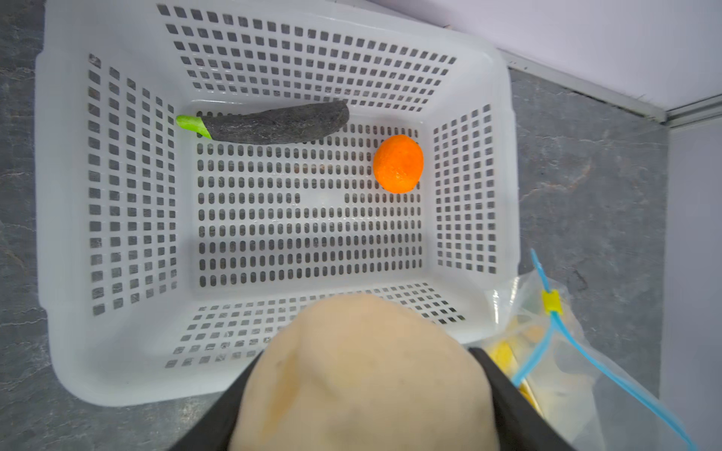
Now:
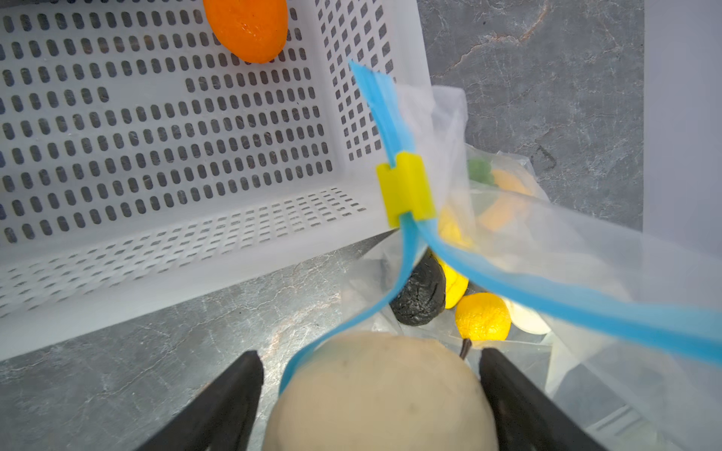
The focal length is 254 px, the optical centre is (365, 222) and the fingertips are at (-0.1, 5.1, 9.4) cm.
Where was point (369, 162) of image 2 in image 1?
[457, 274]
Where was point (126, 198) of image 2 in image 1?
[293, 266]
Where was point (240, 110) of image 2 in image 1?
[372, 218]
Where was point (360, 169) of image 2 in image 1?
[445, 275]
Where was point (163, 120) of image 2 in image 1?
[326, 218]
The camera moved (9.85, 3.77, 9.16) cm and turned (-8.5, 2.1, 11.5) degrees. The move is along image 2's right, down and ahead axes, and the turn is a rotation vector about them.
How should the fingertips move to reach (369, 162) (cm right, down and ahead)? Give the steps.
Match in image 1: (457, 274)
Lens distortion: small
Without the rotation = (457, 274) rotated by (8.5, -2.1, -11.5) degrees = (450, 218)
Parallax in x = 450 − 369 = 81 px
Pixels from centre = 450 − 365 = 85 px
Depth = (focal length × move right − pixels from centre × move ahead) ÷ parallax = (254 × 9.85 − 85 × 9.16) ÷ 81 = (2501.9 − 778.6) ÷ 81 = 1723.3 ÷ 81 = 21.3 cm
Right of the camera ≈ 0.3 cm
Down from the camera ≈ -4.7 cm
Offset = (right, down, depth) − fingertips = (0.3, -4.7, 21.3) − (-0.1, 5.1, 9.4) = (0.4, -9.8, 11.9) cm
If I closed now, would that point be between the fingertips? no
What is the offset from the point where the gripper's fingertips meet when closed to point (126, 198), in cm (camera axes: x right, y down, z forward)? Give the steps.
Match in image 1: (293, 266)
Lens distortion: small
Without the rotation = (293, 266) rotated by (8.5, -2.1, -11.5) degrees = (291, 243)
Parallax in x = 291 − 126 = 165 px
Pixels from centre = 291 − 365 = -74 px
Depth = (focal length × move right − pixels from centre × move ahead) ÷ parallax = (254 × 9.85 − (-74) × 9.16) ÷ 165 = (2501.9 − (-677.84)) ÷ 165 = 3179.74 ÷ 165 = 19.3 cm
Right of the camera = (x − centre x) × depth ÷ focal length = (126 − 365) × 19.3 ÷ 254 = -18.2 cm
Down from the camera = (y − centre y) × depth ÷ focal length = (198 − 222) × 19.3 ÷ 254 = -1.8 cm
Offset = (right, down, depth) − fingertips = (-18.2, -1.8, 19.3) − (-0.1, 5.1, 9.4) = (-18.1, -6.9, 9.9) cm
If I closed now, would that point be between the fingertips? no
